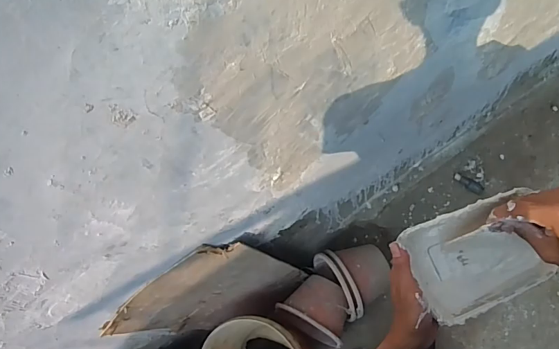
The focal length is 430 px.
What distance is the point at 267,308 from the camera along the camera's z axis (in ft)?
4.40

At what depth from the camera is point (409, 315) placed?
41.1 cm

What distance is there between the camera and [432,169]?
1466 millimetres

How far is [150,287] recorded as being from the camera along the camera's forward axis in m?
0.89

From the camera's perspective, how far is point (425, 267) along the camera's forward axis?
461 millimetres

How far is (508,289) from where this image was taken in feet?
1.37

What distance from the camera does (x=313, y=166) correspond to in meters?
0.91

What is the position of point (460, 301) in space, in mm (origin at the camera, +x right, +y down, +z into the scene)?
(201, 146, 436)

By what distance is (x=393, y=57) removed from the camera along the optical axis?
71.8 cm

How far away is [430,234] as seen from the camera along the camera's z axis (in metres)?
0.46
